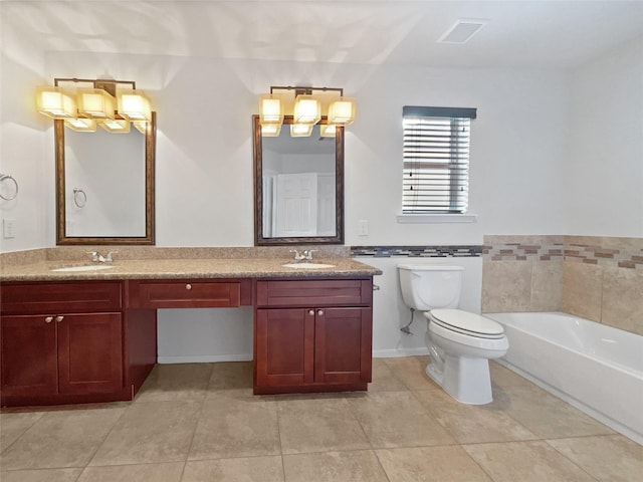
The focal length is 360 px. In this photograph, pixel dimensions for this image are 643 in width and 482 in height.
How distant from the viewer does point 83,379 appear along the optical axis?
2.05m

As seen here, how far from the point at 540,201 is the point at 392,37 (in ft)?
5.84

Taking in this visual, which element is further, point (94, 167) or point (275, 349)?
point (94, 167)

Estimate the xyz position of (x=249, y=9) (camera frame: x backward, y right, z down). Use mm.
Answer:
(-2039, -409, -1317)

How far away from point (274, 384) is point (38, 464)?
1.14 m

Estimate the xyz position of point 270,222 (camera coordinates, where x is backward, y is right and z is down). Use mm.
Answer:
(-2707, -383, -140)

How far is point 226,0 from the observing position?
6.45 ft

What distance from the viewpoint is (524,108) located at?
2902 mm

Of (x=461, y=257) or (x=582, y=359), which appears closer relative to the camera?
(x=582, y=359)

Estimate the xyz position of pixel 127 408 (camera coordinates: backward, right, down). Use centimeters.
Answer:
(-207, -112, 97)

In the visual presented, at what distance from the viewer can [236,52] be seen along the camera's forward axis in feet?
8.36

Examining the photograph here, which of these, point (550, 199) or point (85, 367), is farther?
point (550, 199)

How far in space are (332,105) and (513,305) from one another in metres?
2.18

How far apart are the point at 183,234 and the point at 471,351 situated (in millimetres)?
2107

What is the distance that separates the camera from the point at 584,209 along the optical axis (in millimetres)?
2828

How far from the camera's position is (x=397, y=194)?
2840 millimetres

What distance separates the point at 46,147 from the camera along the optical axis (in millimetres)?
2512

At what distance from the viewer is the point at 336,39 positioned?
2.37 metres

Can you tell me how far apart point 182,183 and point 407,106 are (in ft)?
5.96

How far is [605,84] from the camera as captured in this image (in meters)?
2.66

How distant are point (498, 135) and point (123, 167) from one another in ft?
9.49
